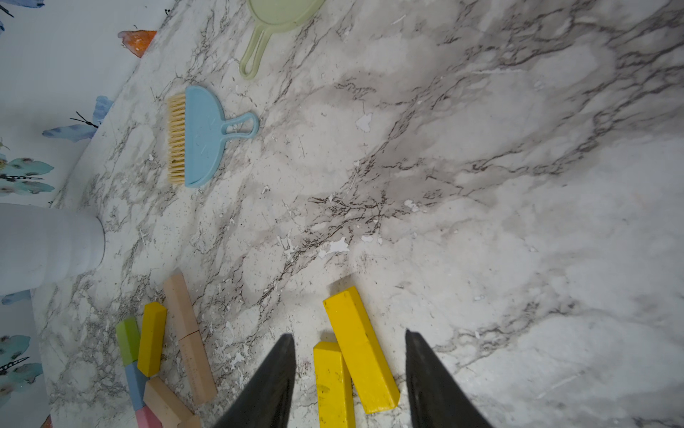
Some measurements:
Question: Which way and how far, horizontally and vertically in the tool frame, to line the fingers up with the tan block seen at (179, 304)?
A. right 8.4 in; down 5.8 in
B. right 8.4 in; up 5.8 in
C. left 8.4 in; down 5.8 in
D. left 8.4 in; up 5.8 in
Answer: C. left 8.4 in; down 5.8 in

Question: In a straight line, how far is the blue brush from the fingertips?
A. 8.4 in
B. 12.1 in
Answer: B. 12.1 in

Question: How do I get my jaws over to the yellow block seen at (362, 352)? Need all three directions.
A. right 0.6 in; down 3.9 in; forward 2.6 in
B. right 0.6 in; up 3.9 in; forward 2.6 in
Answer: A. right 0.6 in; down 3.9 in; forward 2.6 in

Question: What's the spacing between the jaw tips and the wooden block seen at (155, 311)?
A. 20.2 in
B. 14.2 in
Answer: B. 14.2 in

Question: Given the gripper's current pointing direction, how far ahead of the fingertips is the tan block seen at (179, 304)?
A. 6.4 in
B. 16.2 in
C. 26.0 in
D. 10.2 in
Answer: A. 6.4 in

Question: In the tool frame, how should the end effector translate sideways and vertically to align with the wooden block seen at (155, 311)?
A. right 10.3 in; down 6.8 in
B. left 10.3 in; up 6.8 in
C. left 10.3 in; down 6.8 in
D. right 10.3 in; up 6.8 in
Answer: C. left 10.3 in; down 6.8 in

